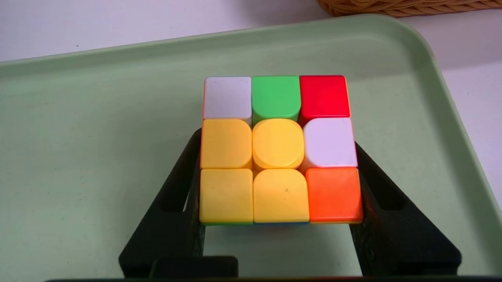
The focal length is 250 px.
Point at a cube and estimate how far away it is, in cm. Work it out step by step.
Location: (278, 149)
Endpoints: (252, 143), (304, 143)
Span in the image = 304 - 252 = 52 px
Real span ≈ 2.0 cm
Depth = focal length · real span / span in the image = 250 · 2.0 / 52 = 9.6 cm
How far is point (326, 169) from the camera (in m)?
0.10
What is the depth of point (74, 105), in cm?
16.0
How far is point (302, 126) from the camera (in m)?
0.11
